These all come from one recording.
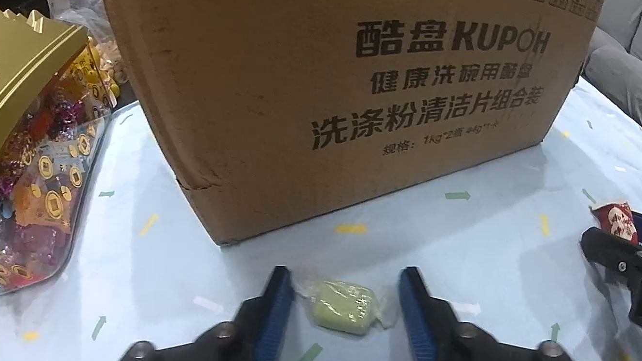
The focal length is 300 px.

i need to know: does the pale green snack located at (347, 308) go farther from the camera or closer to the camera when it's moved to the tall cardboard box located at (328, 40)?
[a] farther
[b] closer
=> [b]
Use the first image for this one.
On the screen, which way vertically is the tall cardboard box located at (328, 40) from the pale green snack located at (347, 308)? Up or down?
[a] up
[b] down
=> [a]
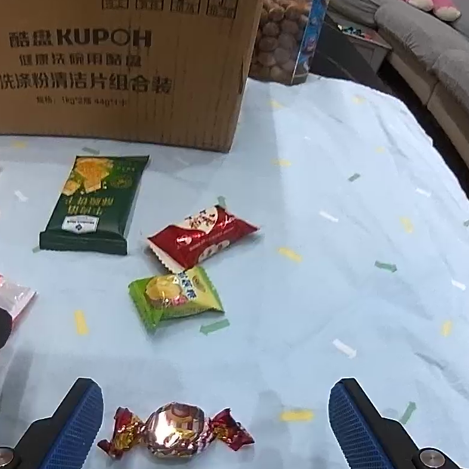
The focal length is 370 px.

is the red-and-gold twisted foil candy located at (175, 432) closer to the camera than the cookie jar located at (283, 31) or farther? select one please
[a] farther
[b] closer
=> [b]
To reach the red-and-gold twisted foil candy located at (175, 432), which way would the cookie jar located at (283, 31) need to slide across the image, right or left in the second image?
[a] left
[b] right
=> [a]
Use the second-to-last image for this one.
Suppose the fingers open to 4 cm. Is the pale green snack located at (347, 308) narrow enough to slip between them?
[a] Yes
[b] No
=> [a]
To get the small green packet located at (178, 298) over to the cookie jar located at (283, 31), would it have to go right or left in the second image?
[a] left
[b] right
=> [b]
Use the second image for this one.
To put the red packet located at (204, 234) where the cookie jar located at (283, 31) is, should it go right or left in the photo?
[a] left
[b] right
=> [b]
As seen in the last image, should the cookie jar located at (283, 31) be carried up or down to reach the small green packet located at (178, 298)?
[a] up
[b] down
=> [b]
